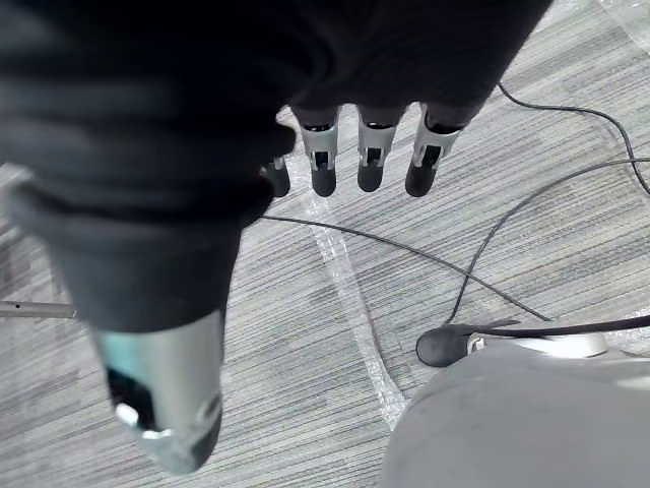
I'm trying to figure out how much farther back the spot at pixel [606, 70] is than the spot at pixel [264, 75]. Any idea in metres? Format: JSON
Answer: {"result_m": 0.524}
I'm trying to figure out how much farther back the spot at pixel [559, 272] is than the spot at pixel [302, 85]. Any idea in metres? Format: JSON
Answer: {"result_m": 0.485}
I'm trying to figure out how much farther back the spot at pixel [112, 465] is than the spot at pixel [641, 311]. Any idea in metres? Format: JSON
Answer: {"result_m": 0.229}
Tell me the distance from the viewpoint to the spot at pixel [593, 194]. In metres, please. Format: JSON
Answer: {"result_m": 0.550}
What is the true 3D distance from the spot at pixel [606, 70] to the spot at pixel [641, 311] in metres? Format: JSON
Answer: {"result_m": 0.455}
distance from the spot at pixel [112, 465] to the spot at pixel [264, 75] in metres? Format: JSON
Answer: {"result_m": 0.983}
